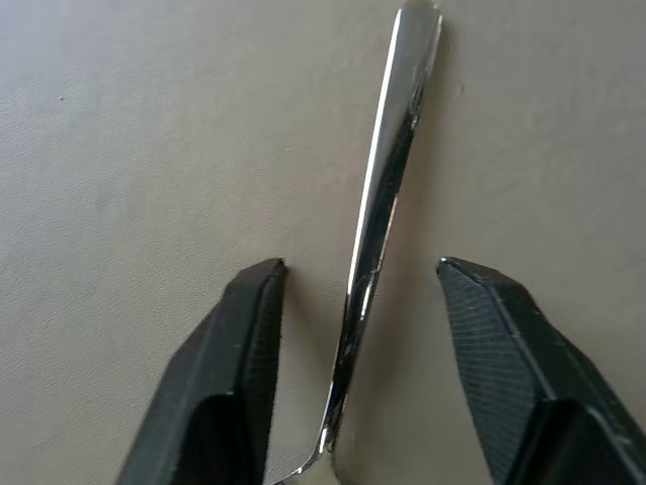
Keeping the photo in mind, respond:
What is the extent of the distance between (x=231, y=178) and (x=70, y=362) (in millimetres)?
66

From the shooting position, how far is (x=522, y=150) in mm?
108

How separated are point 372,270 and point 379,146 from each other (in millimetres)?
34

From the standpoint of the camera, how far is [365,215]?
0.344 ft

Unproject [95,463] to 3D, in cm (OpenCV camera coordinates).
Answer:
(-6.0, 5.7, 10.2)

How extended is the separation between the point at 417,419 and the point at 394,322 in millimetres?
24

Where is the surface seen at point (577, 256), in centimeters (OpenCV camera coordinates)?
(6.6, 0.2, 10.3)

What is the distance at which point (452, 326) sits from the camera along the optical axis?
3.89 inches

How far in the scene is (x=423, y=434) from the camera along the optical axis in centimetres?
9.5

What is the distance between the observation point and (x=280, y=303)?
0.099 meters

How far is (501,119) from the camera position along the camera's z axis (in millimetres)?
108

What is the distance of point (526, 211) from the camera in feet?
0.345

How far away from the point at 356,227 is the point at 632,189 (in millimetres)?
75

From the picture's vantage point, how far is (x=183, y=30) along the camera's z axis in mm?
119

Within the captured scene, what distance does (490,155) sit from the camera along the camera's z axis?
4.22 inches

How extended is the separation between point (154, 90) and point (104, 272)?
0.055 m

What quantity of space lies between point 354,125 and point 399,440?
0.082 metres

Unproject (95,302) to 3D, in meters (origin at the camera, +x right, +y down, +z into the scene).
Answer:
(-0.062, 0.015, 0.107)
